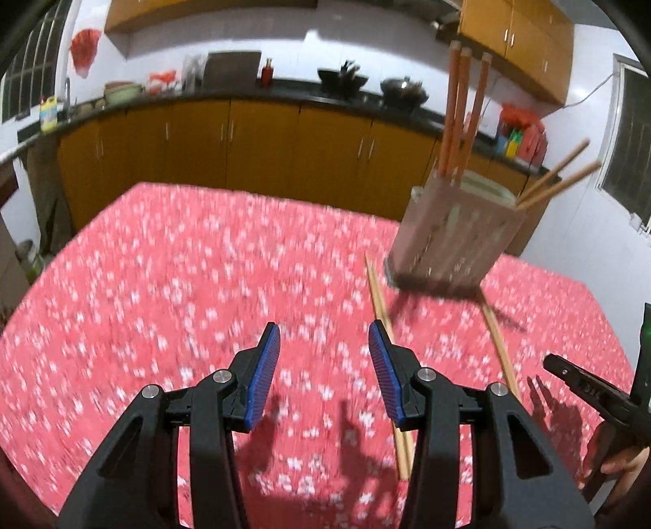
(1) Would you say the point at (500, 180) is behind the point at (228, 221), depth-wise, from the camera's view? Answer yes or no.
Solution: Yes
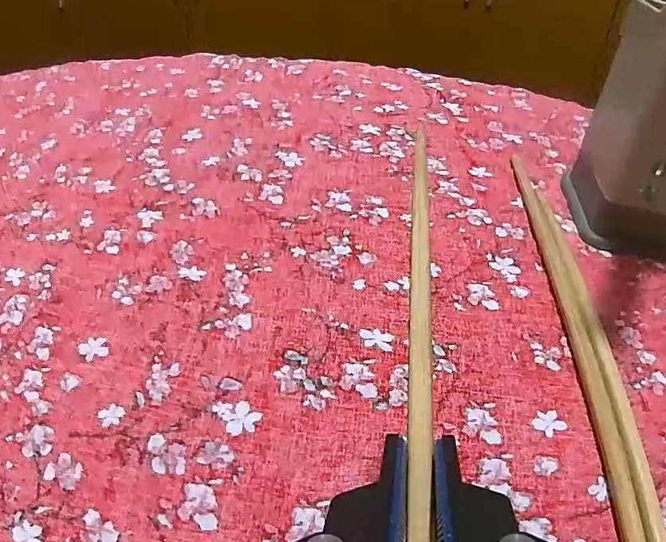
(2) Would you say the point at (108, 25) is behind the point at (130, 77), depth-wise, from the camera's view? Answer yes or no.
Solution: Yes
